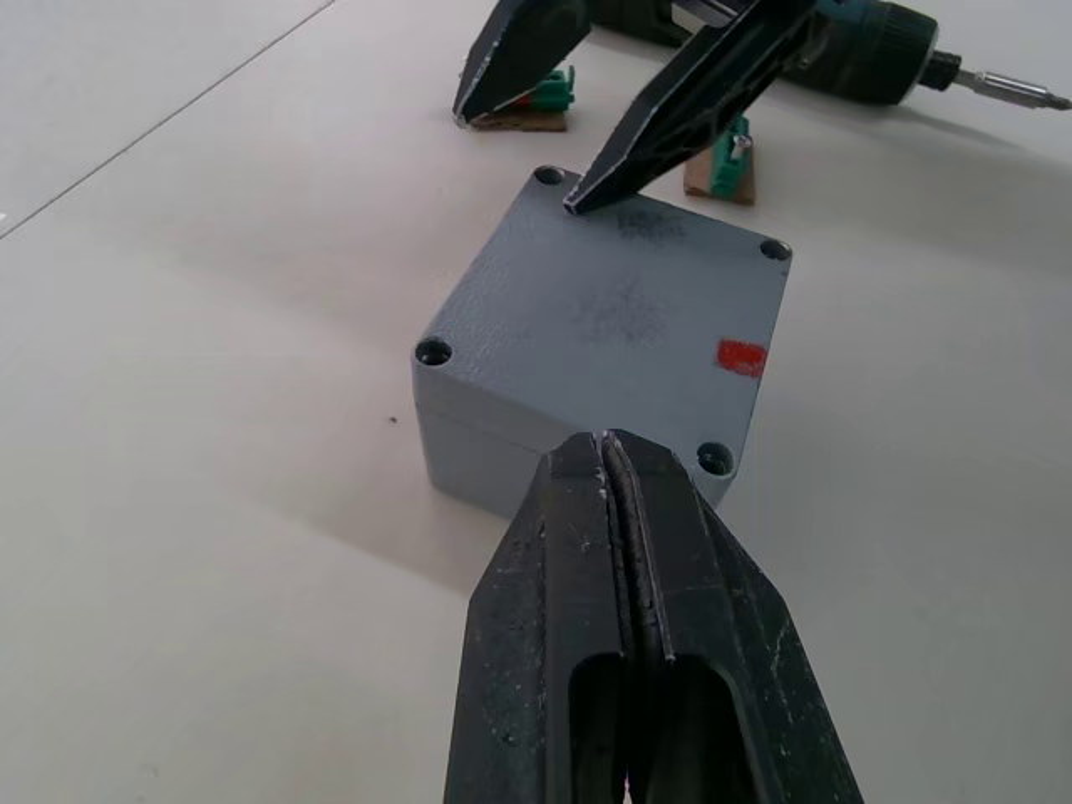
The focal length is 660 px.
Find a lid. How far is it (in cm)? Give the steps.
Pixel: (630, 309)
Edges: (461, 283), (759, 378)
Size in pixels = √((759 - 461)² + (378 - 283)²) = 313 px
Real size ≈ 6.8 cm
Depth = focal length × real size / size in pixels = 660 × 6.8 / 313 = 14.3 cm
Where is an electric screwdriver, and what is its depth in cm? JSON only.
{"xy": [853, 44], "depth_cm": 29.3}
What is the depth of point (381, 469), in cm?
18.4
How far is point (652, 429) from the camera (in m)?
0.13
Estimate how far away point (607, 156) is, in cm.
16.5
